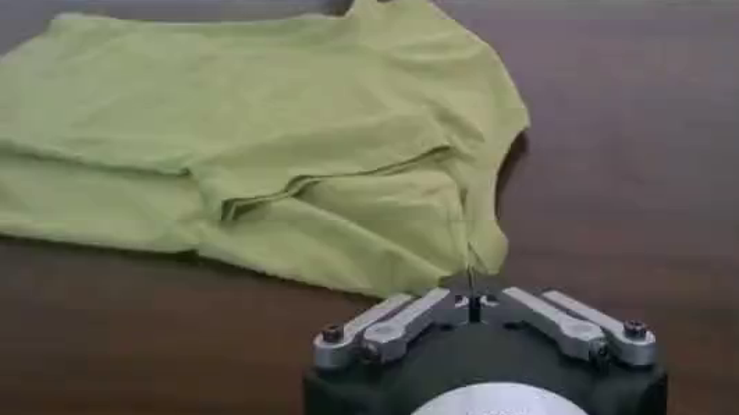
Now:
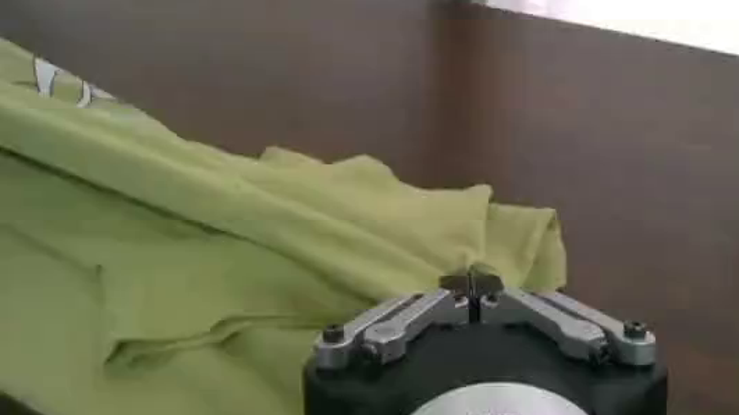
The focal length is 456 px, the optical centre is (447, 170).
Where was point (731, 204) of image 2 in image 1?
[597, 116]
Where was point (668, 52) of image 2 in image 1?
[539, 9]
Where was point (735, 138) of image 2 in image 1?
[598, 67]
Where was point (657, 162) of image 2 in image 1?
[535, 96]
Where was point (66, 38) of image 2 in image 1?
out of view
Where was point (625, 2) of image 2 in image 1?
out of view
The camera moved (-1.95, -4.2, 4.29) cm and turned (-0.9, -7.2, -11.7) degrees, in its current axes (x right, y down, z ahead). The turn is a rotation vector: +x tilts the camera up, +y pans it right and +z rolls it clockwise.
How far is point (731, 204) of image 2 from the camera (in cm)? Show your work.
Match in image 1: (597, 116)
Lens distortion: small
Corrected for the turn = (597, 116) rotated by (0.9, 7.2, 11.7) degrees = (673, 145)
Shift in y = 145 - 204 = -59 px
Pixels from centre = 145 - 170 = -25 px
Depth = (focal length * move down - pixels from centre * move ahead) / shift = (456 * (-4.2) - (-25) * 4.29) / (-59) = (-1915.2 - (-107.25)) / (-59) = -1807.95 / (-59) = 30.6 cm
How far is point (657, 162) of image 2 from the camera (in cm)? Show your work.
Match in image 1: (535, 96)
Lens distortion: small
Corrected for the turn = (535, 96) rotated by (0.9, 7.2, 11.7) degrees = (611, 112)
Shift in y = 112 - 162 = -50 px
Pixels from centre = 112 - 170 = -58 px
Depth = (focal length * move down - pixels from centre * move ahead) / shift = (456 * (-4.2) - (-58) * 4.29) / (-50) = (-1915.2 - (-248.82)) / (-50) = -1666.38 / (-50) = 33.3 cm
